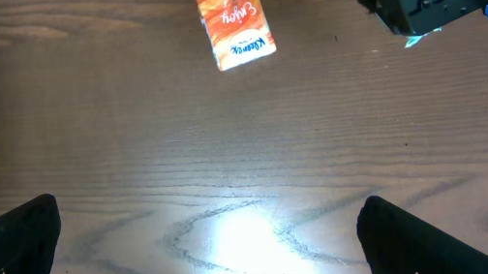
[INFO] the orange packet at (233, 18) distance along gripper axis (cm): 20
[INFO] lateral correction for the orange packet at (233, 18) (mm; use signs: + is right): 23
